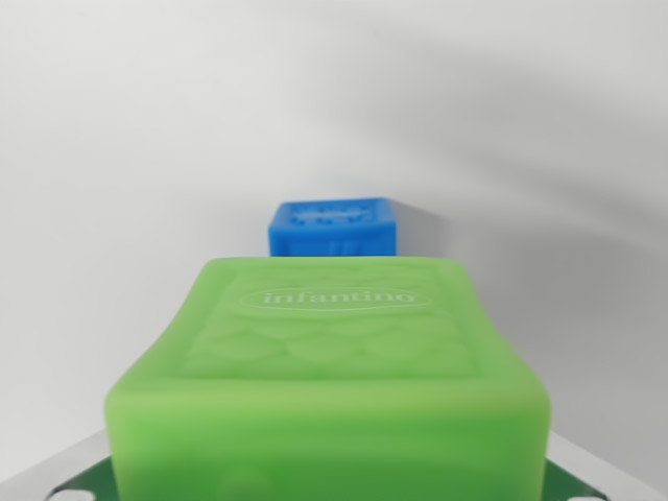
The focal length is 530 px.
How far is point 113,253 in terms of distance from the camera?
27.0 cm

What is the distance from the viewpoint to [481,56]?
0.24 m

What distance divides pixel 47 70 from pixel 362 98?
5.75 inches

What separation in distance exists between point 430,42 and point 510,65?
0.126 feet

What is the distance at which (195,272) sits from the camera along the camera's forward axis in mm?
273

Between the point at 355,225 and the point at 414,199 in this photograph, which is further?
the point at 414,199

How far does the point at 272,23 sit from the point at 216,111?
0.05 m

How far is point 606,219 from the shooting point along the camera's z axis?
0.864 feet

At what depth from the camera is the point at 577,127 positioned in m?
0.25

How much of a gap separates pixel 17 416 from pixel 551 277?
0.30 metres

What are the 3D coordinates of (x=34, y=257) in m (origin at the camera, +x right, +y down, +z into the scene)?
(-0.157, 0.003, 0.271)

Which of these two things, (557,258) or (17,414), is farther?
(17,414)

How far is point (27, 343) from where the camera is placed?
0.935 feet

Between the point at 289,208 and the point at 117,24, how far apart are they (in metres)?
0.11

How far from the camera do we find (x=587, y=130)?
0.825 ft

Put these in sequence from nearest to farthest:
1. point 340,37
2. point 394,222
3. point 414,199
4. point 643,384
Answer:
point 394,222 < point 340,37 < point 414,199 < point 643,384

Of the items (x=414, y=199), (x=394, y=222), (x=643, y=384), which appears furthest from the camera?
(x=643, y=384)

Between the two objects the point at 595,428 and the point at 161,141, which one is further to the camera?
the point at 595,428

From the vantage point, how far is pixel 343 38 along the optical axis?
24.1 cm

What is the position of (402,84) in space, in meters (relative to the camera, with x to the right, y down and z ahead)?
(0.028, -0.078, 0.246)

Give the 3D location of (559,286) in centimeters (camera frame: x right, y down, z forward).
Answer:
(11.2, 1.8, 27.4)

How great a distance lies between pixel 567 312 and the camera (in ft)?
0.91

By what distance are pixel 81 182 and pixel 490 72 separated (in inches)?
7.95
